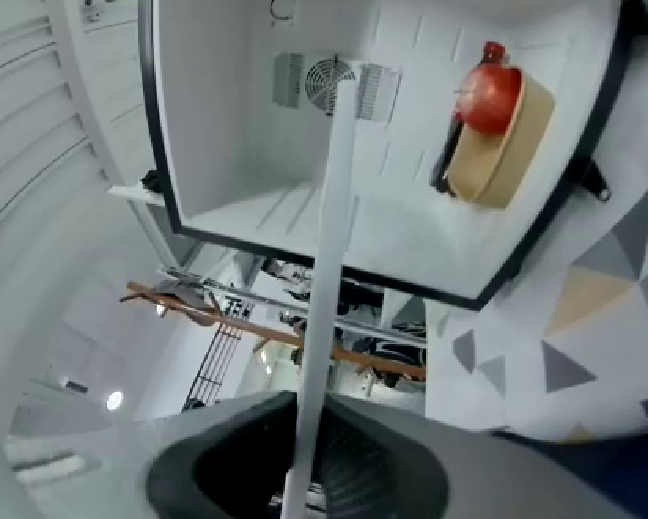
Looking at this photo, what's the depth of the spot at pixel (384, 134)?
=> 0.381 m
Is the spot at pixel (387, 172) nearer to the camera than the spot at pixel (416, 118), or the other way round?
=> the spot at pixel (416, 118)
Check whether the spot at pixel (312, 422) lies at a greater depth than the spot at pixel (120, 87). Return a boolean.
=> false
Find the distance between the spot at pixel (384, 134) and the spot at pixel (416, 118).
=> 0.058 m
